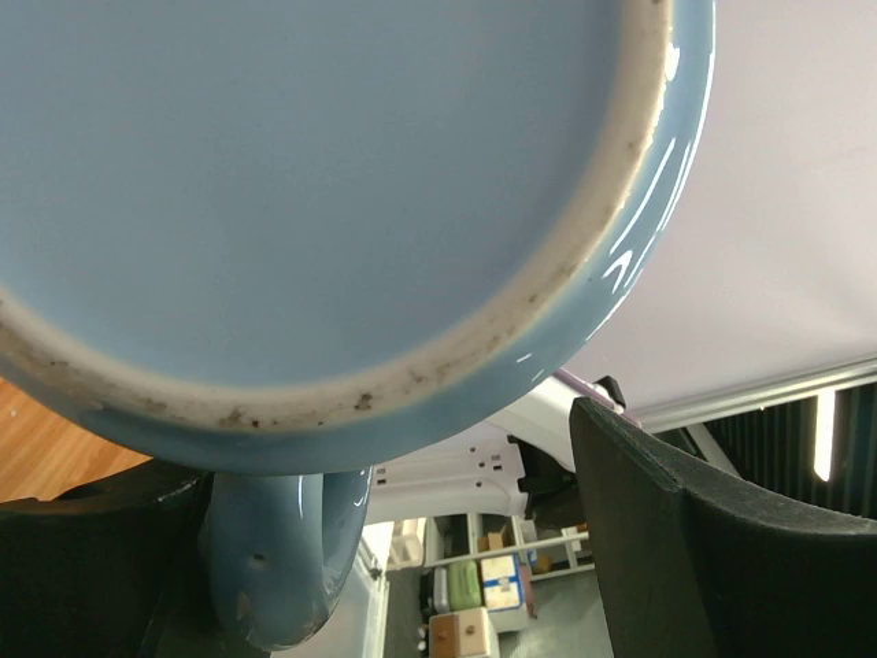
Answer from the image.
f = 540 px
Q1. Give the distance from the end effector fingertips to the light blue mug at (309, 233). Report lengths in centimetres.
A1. About 9.8 centimetres.

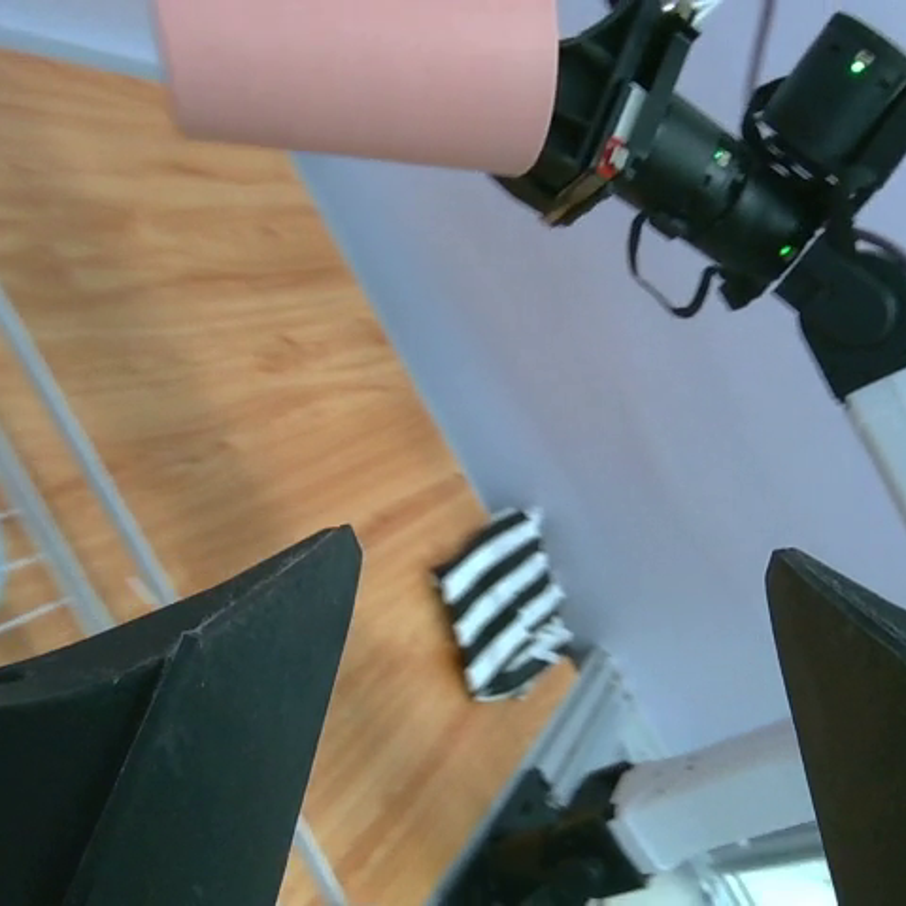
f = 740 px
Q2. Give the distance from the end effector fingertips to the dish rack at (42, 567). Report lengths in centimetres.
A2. About 40.8 centimetres.

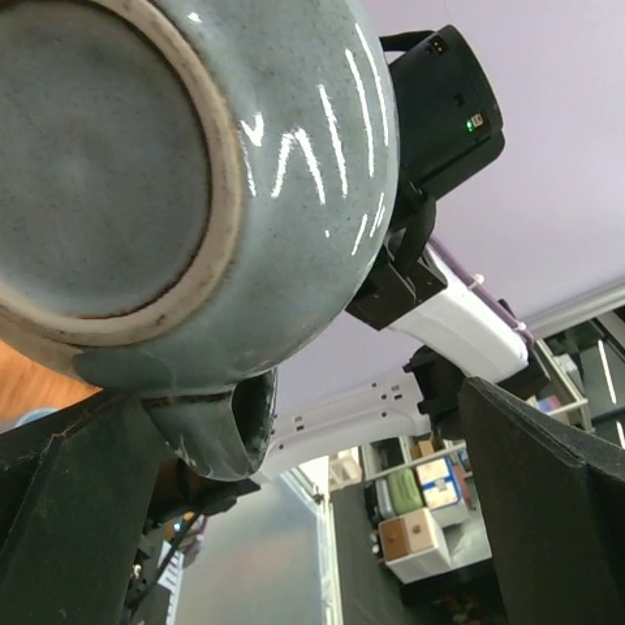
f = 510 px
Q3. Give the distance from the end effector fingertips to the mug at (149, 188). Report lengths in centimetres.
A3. About 8.8 centimetres.

